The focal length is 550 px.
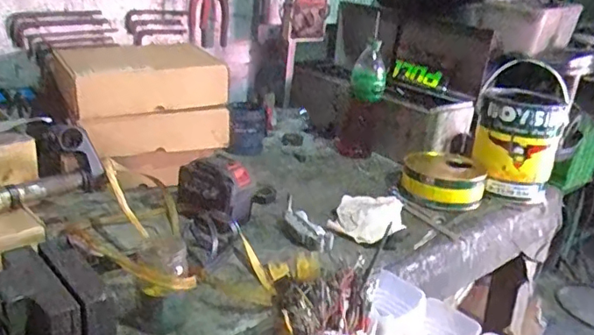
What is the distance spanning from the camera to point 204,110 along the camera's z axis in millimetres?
1026

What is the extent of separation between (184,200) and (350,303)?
34.8 cm

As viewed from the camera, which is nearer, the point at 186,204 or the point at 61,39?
the point at 186,204

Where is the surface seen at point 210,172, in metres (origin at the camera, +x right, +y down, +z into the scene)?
(-0.142, 0.008, 0.904)

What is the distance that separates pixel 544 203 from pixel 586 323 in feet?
2.578

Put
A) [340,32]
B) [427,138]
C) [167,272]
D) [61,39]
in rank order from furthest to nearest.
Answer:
[340,32]
[427,138]
[61,39]
[167,272]

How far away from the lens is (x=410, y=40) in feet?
4.738

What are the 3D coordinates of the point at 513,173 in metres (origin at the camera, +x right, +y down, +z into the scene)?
(0.437, 0.011, 1.111)

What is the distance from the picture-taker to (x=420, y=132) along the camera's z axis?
124.2 centimetres

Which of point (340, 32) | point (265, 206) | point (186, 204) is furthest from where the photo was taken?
point (340, 32)

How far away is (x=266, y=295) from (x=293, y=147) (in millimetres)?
585

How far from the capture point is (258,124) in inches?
49.52

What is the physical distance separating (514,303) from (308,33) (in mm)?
801

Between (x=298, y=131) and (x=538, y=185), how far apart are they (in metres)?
0.580

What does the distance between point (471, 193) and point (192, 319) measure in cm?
62.7

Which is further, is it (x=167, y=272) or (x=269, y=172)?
(x=269, y=172)

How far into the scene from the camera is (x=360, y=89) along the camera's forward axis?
127.4 cm

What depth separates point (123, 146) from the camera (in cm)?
99.8

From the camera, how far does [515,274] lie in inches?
48.58

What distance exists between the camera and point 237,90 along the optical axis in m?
1.405

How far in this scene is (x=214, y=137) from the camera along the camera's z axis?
106.2cm

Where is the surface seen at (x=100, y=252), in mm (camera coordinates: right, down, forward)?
(-252, 108, 706)

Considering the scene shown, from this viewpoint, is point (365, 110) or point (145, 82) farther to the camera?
point (365, 110)
